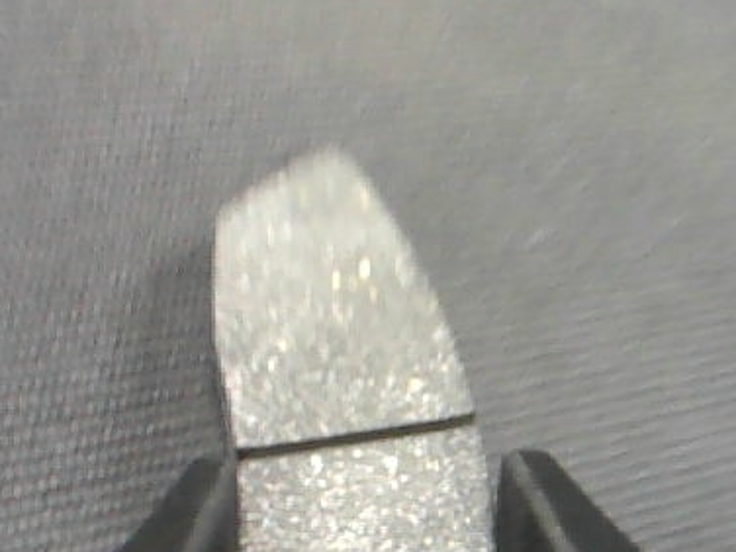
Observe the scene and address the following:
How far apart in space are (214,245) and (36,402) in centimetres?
3.7

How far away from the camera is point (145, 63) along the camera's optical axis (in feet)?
0.549

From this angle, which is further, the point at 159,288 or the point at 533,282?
the point at 533,282

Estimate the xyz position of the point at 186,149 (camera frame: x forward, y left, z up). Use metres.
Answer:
(0.165, 0.031, 0.021)

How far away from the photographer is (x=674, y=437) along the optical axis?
0.177 meters

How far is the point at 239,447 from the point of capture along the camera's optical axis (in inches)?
5.07

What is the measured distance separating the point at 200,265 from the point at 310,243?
2.3 cm

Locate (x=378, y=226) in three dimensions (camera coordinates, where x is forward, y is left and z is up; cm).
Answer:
(14.7, -0.2, 0.8)

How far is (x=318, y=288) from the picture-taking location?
14.3 centimetres

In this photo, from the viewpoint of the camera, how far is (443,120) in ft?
0.599

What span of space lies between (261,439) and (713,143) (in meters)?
0.122

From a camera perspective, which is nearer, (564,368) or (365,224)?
(365,224)

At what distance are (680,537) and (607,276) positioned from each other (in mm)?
48

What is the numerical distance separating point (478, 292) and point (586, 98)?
0.050 meters

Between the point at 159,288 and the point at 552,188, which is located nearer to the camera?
the point at 159,288

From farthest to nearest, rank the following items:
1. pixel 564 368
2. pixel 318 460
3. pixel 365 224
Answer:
pixel 564 368 → pixel 365 224 → pixel 318 460

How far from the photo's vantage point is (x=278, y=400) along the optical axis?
133 millimetres

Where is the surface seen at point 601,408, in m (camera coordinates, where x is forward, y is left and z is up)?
(0.174, -0.042, -0.024)

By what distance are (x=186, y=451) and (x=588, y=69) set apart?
11.1cm

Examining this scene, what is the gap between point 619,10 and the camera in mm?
204

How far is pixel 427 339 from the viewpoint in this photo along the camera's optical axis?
0.457 feet

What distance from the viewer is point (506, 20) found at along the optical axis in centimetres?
19.4

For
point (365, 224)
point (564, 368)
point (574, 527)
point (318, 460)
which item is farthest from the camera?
point (564, 368)
